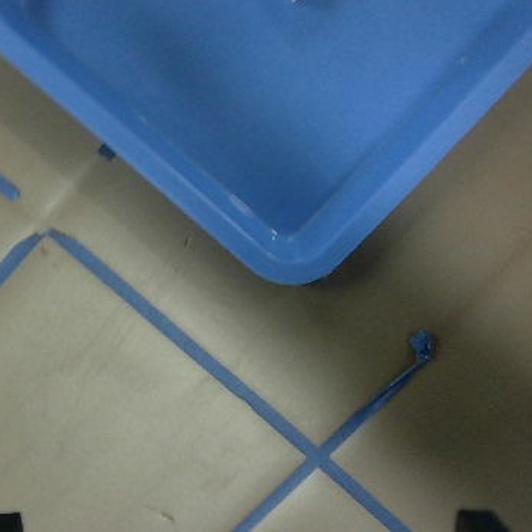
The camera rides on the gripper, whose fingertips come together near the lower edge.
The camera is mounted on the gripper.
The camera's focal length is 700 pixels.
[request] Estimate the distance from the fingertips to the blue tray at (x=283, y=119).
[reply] The blue tray at (x=283, y=119) is 32.0 cm away.
